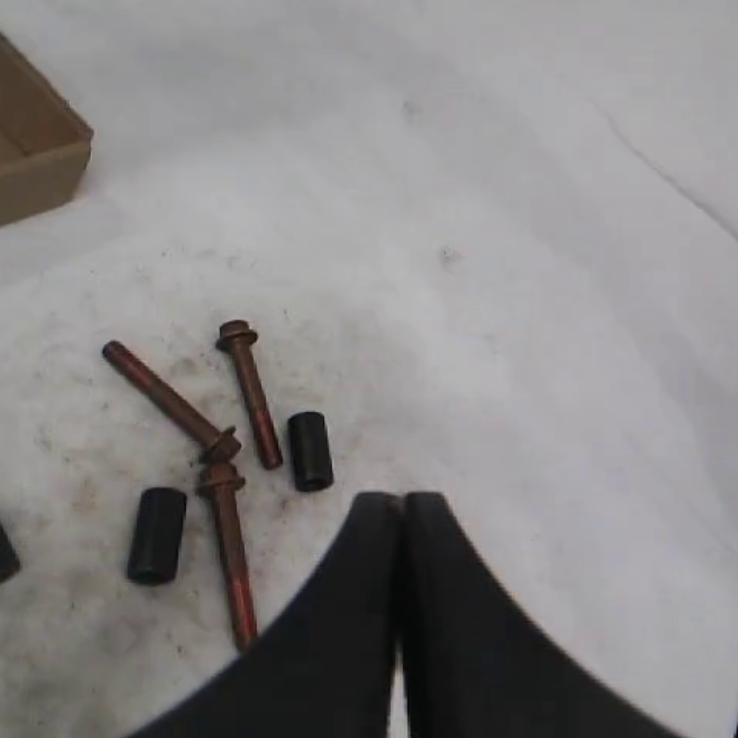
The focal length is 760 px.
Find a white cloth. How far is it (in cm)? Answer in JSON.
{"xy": [528, 334], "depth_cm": 48.5}
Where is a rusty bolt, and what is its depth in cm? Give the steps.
Position in the image: (220, 480)
Edges: (218, 463), (233, 636)
Apparent size = sqrt((233 - 218)^2 + (636 - 463)^2) = 174 px
Physical size ≈ 6.7 cm
Distance = focal length * physical size / apparent size = 760 * 6.7 / 174 = 29.3 cm
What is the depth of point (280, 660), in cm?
7.2
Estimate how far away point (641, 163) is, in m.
0.71
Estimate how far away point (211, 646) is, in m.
0.28
